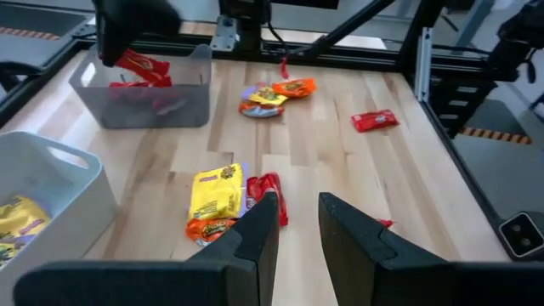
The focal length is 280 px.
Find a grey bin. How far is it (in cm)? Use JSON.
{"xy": [121, 110], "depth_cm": 41.4}
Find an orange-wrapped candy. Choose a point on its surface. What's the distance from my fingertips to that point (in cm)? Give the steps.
Where the fingertips would meet: at (299, 203), depth ≈ 11.0 cm
Orange-wrapped candy: at (297, 88), depth ≈ 53.2 cm
Forward = object depth - fingertip depth = 53.2 - 11.0 = 42.2 cm
Right of the fingertips ≈ 3.5 cm
Down from the fingertips ≈ -14.8 cm
Total distance = √(forward² + right² + down²) = √(42.2² + 3.5² + (-14.8)²) = 44.9 cm
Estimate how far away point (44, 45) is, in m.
2.216
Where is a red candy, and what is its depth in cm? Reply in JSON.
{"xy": [367, 121], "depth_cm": 49.0}
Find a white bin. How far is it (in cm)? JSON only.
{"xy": [69, 187], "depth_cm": 35.8}
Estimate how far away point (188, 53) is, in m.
0.605
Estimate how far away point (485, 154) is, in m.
1.772
